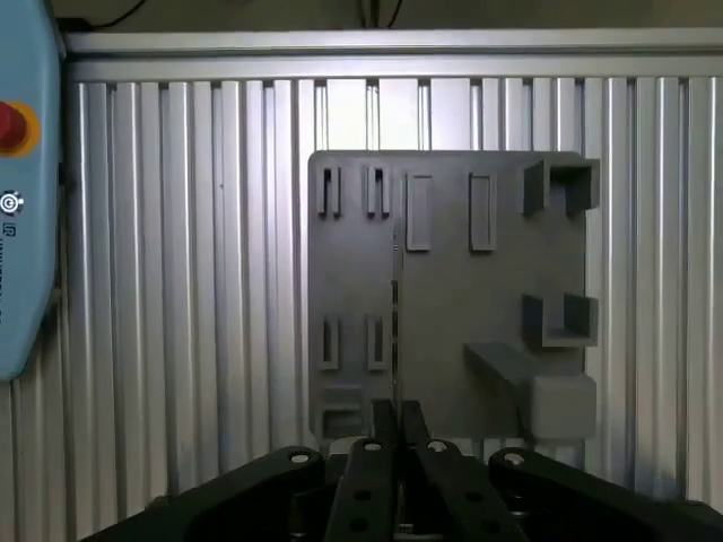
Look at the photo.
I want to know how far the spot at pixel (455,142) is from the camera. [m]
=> 0.338
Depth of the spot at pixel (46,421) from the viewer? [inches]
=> 13.4
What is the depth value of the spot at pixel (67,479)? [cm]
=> 34.3
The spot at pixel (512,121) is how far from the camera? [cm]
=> 33.9
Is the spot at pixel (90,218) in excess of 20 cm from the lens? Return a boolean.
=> True
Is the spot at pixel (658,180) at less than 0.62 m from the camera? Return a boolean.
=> True
